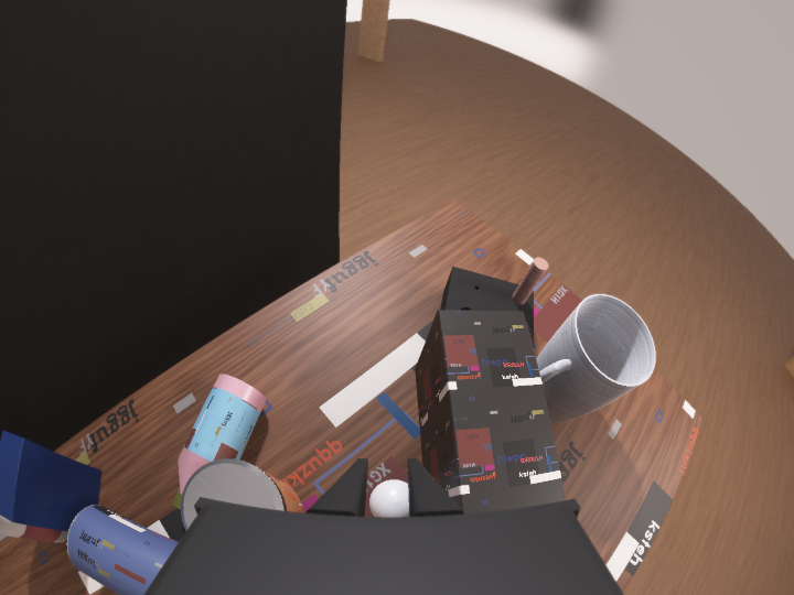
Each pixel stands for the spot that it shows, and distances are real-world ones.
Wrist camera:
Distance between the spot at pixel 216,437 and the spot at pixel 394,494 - 6 inches
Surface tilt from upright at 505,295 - 90°
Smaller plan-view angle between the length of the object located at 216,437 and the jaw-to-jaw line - 74°
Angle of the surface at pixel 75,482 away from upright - 0°
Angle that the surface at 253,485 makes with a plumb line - 90°
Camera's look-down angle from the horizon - 54°
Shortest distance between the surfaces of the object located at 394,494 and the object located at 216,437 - 5 inches
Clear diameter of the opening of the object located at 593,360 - 4 inches
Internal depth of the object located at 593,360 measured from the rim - 5 inches
